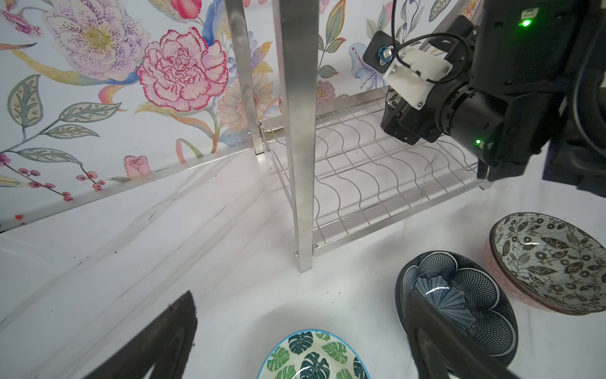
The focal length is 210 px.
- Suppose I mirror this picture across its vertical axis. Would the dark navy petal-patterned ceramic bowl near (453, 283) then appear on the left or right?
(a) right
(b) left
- b
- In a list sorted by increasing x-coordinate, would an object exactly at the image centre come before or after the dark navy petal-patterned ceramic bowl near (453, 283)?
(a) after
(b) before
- b
